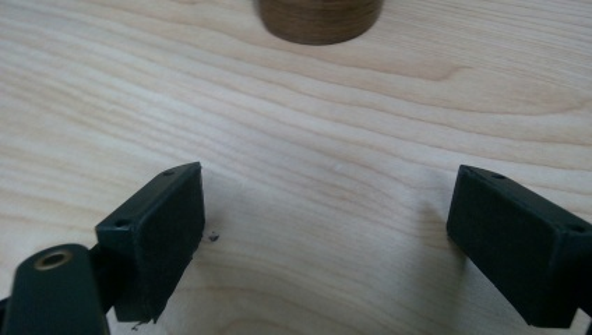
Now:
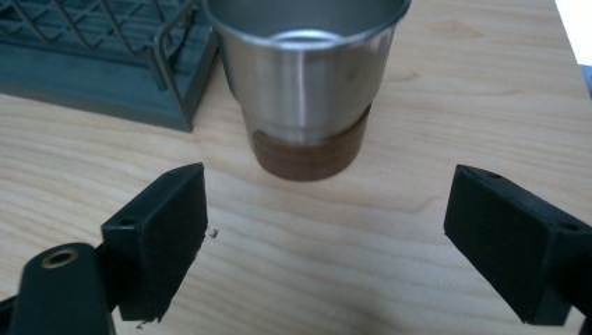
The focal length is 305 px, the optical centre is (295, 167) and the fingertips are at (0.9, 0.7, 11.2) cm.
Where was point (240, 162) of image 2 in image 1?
[242, 25]
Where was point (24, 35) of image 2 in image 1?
out of view
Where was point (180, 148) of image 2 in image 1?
[173, 9]
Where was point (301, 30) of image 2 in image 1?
out of view
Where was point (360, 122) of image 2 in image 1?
out of view
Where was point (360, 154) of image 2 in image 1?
[379, 22]
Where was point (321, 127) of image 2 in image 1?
out of view
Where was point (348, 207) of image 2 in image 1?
[362, 71]
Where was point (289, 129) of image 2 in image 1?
out of view
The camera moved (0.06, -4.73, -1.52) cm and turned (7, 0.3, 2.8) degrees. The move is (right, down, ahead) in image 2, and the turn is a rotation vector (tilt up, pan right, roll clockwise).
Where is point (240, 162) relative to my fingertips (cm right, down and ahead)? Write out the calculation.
In image 1: (242, 25)
Lens distortion: small
Without the rotation = (242, 25) rotated by (-7, -0.3, -2.8) degrees = (237, 71)
Parallax in y = 71 - 162 = -91 px
Pixels from centre = 71 - 167 = -96 px
Depth = (focal length * move down - pixels from centre * move ahead) / parallax = (305 * (-4.73) - (-96) * (-1.52)) / (-91) = (-1442.65 - 145.92) / (-91) = -1588.57 / (-91) = 17.5 cm
Right of the camera = (x - centre x) * depth / focal length = (240 - 295) * 17.5 / 305 = -3.2 cm
Down from the camera = (y - centre y) * depth / focal length = (162 - 167) * 17.5 / 305 = -0.3 cm
Offset = (right, down, depth) - fingertips = (-3.2, -0.3, 17.5) - (0.9, 0.7, 11.2) = (-4.1, -1.0, 6.3) cm
Between the fingers? no
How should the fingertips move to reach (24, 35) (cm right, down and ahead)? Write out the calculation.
In image 1: out of view, so can't triangulate
Depth ~ 20.2 cm
Right of the camera ~ -18.1 cm
Down from the camera ~ -8.8 cm
Offset = (right, down, depth) - fingertips = (-18.1, -8.8, 20.2) - (0.9, 0.7, 11.2) = (-19.0, -9.5, 9.0) cm
Between the fingers? no
